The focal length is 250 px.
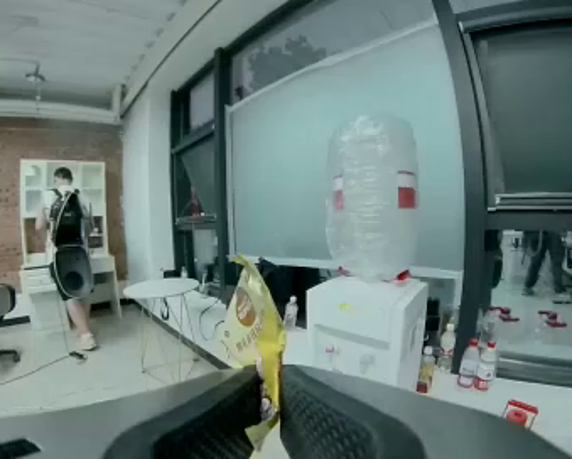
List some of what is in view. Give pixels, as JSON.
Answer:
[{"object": "clear plastic bottle", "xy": [373, 194]}]

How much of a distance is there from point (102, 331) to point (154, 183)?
5.966 ft

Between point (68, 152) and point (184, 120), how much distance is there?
5.902 ft

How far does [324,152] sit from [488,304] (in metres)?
1.216

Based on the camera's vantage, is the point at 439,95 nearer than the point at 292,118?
Yes

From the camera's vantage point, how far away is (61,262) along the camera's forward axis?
6.528 feet

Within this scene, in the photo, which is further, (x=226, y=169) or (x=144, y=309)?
(x=144, y=309)

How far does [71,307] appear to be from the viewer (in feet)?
6.591

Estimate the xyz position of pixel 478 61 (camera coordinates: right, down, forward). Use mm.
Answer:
(884, -766, 898)

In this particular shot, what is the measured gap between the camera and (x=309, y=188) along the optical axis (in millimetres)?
1644

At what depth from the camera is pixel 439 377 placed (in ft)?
3.198

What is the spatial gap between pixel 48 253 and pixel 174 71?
2571 mm

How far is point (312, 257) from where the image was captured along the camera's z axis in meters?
1.651

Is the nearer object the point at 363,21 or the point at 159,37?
the point at 363,21

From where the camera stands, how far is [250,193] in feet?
6.648

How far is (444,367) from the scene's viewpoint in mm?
1010

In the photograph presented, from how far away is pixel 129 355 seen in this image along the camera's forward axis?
1915 millimetres

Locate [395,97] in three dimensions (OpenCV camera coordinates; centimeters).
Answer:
(58.9, -70.6, 123.0)
